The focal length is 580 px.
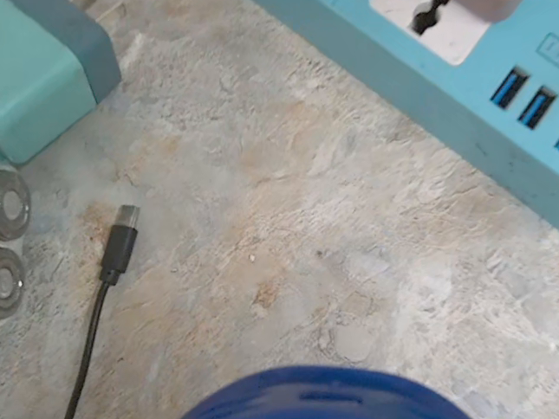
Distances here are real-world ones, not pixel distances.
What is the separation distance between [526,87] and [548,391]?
8.5 centimetres

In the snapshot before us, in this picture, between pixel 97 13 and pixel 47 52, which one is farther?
pixel 97 13

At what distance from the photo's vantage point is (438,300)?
178 millimetres

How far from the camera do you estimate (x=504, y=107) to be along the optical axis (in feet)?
0.536

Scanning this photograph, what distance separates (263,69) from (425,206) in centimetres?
7.1

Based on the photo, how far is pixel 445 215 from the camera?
0.601ft

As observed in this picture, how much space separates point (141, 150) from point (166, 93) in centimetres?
2.0

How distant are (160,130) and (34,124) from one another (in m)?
0.038

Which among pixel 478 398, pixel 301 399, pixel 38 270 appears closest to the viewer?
pixel 301 399

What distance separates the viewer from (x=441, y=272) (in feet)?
0.589

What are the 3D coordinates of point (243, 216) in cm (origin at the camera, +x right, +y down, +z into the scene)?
(-1.1, 0.3, 19.1)

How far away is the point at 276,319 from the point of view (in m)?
0.182

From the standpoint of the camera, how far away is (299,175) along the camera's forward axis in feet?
0.628

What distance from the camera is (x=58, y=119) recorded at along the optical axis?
0.193 metres

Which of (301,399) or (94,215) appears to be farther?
(94,215)

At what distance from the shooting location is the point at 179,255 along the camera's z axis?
0.190 metres

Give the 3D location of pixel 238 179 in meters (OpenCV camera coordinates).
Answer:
(-0.013, -0.009, 0.194)

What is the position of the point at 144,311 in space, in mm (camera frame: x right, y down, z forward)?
(-42, 30, 188)

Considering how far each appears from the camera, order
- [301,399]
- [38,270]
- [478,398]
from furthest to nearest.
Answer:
[38,270]
[478,398]
[301,399]

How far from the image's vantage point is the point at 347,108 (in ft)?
0.639

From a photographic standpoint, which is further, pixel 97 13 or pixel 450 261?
pixel 97 13

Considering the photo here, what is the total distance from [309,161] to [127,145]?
6.1 centimetres

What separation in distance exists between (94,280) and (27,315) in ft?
0.076
